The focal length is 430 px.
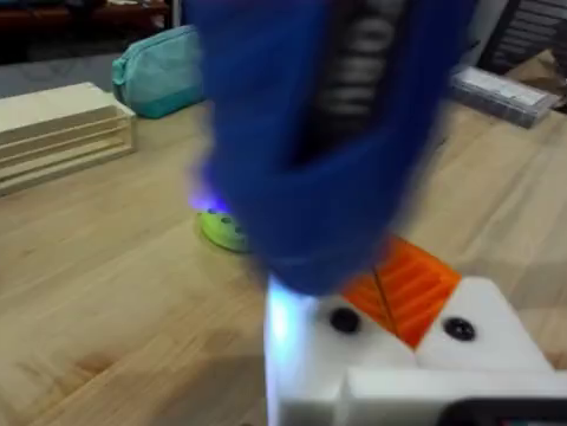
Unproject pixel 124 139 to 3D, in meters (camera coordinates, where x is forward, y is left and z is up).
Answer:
(0.512, 0.194, 0.090)

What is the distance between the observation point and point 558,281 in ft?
1.519

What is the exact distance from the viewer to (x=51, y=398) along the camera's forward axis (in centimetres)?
27.3

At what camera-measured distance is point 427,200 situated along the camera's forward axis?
0.547 meters

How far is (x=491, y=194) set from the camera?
22.92 inches

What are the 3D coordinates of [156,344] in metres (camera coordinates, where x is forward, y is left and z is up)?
(0.319, 0.096, -0.100)

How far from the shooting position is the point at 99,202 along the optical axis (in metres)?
0.440

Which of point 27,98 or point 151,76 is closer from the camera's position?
point 27,98

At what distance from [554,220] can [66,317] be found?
0.557 meters

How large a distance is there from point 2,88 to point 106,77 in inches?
11.65

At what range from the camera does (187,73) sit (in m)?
0.631

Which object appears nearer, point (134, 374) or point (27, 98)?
point (134, 374)

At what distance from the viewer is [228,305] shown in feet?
1.181

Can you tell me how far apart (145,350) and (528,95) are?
0.802 metres

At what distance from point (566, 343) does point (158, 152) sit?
47.0 cm

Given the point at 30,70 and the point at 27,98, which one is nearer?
the point at 27,98

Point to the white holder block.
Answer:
[468,343]

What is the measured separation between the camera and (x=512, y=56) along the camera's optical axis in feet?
5.163
